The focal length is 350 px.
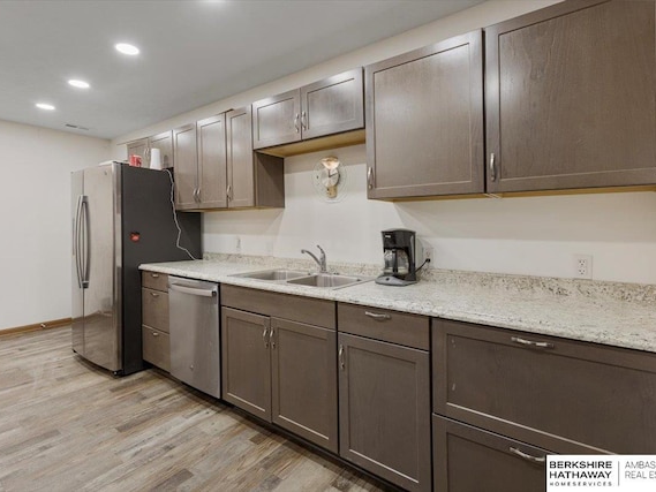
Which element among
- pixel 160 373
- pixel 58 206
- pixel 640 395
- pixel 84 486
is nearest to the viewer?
pixel 640 395

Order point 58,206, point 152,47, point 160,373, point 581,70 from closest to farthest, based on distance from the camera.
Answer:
point 581,70 < point 152,47 < point 160,373 < point 58,206

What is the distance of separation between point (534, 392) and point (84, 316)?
3.74 meters

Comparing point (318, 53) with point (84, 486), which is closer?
point (84, 486)

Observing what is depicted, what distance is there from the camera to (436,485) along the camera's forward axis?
150 centimetres

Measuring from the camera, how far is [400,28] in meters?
2.29

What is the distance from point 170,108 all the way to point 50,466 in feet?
10.9

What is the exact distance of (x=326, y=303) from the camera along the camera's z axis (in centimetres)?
184

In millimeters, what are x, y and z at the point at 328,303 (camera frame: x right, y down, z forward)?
(-2, 307, 1838)

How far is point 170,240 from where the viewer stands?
135 inches

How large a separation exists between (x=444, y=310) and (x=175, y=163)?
9.79 ft

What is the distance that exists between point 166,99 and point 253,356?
2.81 m

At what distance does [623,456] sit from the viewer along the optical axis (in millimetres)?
1147

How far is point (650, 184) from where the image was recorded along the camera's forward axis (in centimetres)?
137

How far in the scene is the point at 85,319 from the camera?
3.31 metres

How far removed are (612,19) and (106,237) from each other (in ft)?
11.9

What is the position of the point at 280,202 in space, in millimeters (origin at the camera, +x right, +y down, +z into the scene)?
(-413, -379, 2990)

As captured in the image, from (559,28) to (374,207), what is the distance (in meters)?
1.35

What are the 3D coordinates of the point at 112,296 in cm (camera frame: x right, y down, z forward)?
(-192, 45, 302)

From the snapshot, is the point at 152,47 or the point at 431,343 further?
the point at 152,47

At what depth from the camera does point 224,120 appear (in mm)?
2925

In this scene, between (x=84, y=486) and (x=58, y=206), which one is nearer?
(x=84, y=486)

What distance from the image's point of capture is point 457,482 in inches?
57.1
